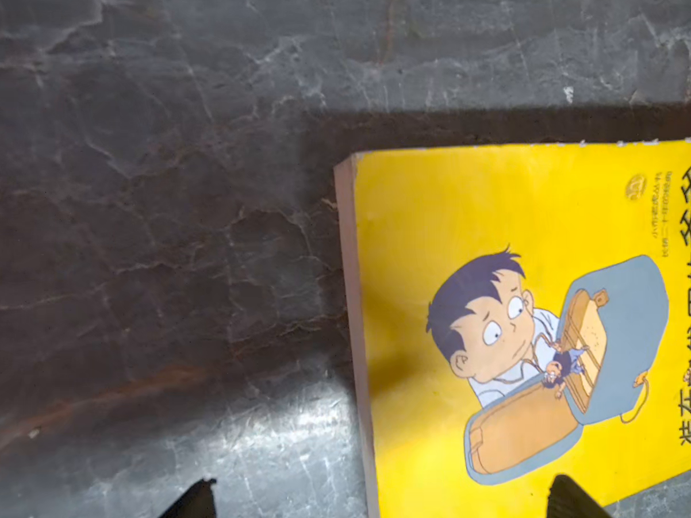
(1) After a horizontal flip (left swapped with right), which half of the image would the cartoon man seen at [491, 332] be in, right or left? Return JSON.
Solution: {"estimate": "left"}
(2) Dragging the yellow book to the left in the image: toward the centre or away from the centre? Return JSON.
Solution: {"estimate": "toward the centre"}
